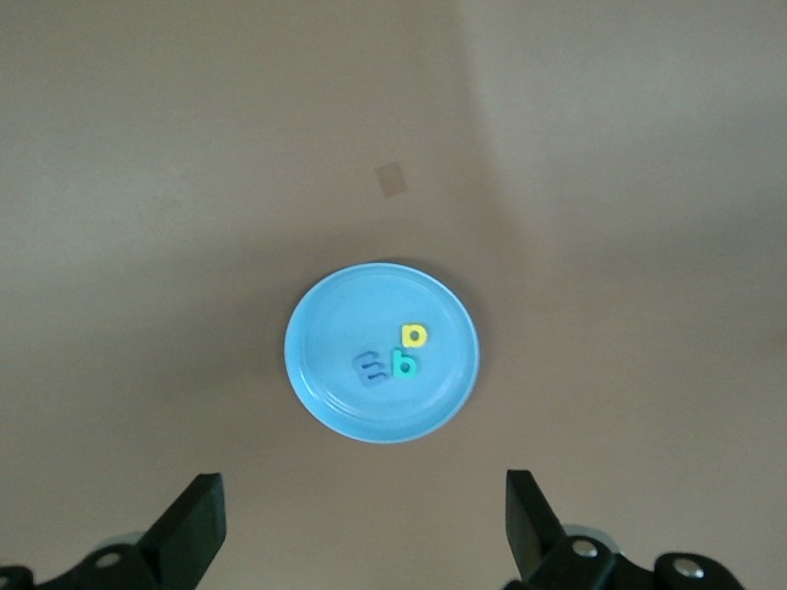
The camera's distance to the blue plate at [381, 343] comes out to 19.9 inches.
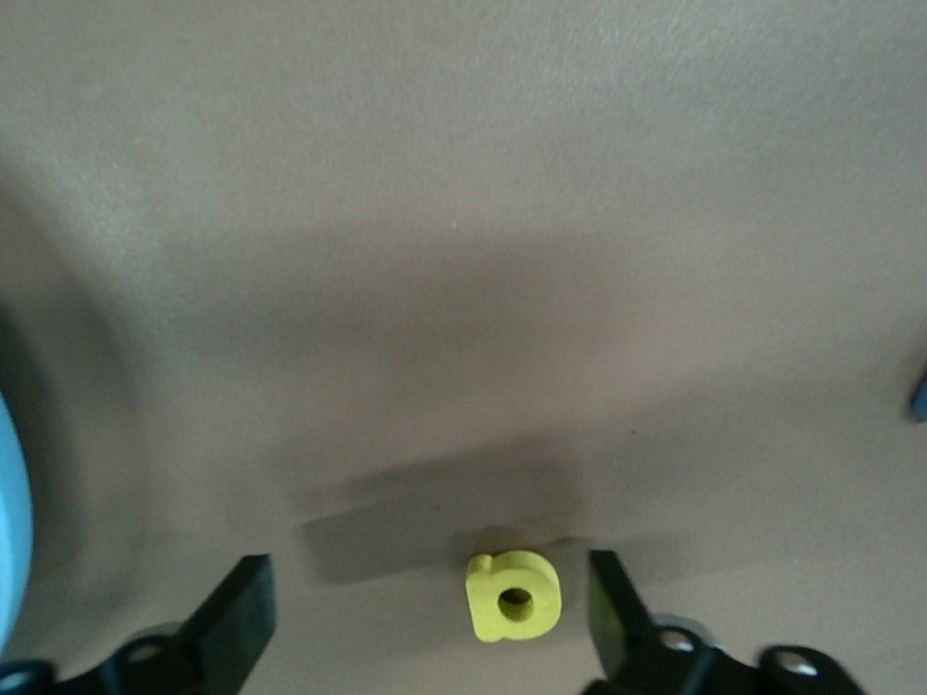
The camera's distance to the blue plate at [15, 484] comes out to 4.9 inches.
